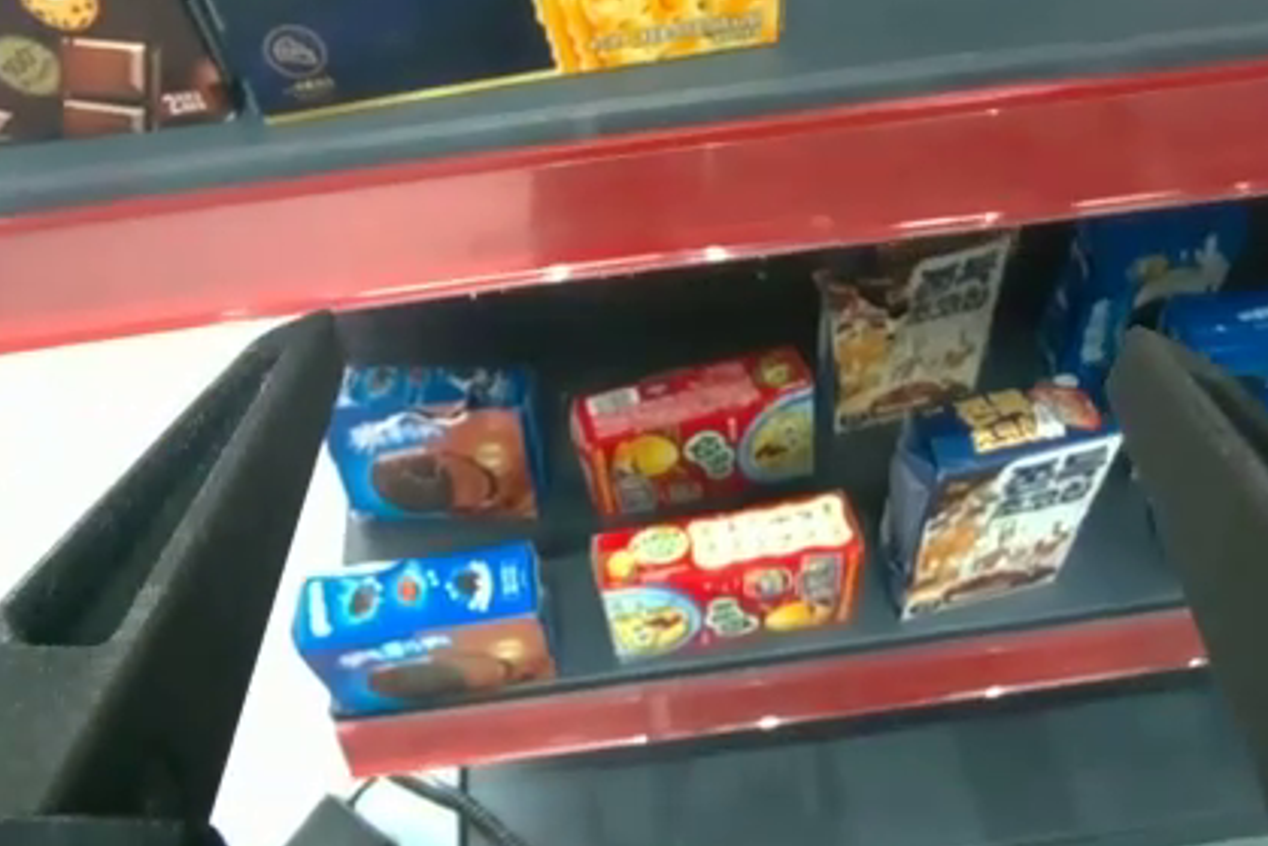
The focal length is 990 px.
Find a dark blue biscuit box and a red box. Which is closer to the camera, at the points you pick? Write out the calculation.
Dark blue biscuit box: at (420, 629), depth ≈ 53.4 cm
Red box: at (702, 432), depth ≈ 62.1 cm
Compare the depths: 53.4 < 62.1
Closer to the camera: dark blue biscuit box
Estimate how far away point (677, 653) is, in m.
0.601
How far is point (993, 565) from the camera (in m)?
0.578
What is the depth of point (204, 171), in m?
0.278
